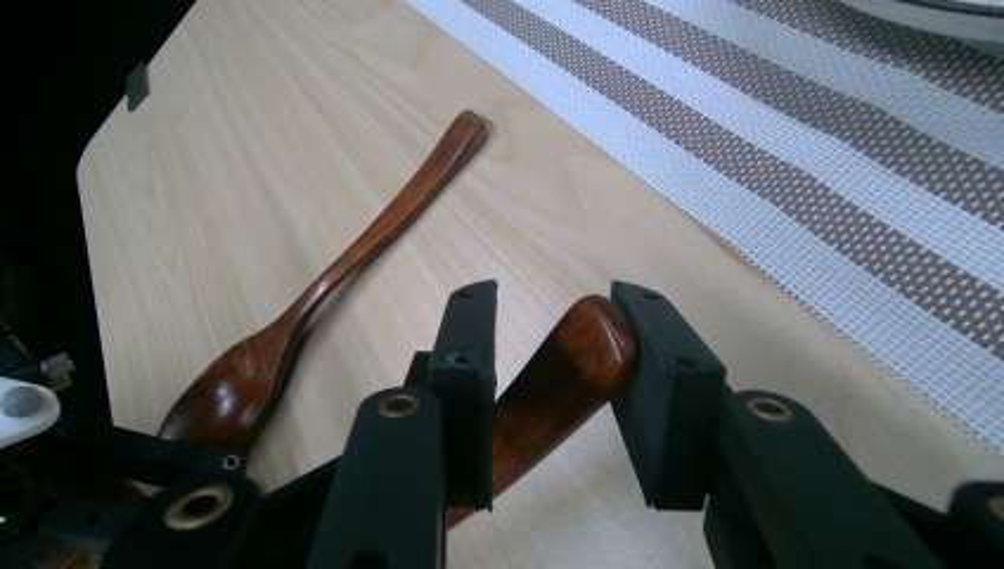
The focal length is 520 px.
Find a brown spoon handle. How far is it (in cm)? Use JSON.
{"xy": [581, 366], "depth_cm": 8.2}
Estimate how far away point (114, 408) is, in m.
0.266
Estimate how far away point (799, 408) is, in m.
0.067
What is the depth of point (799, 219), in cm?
13.0
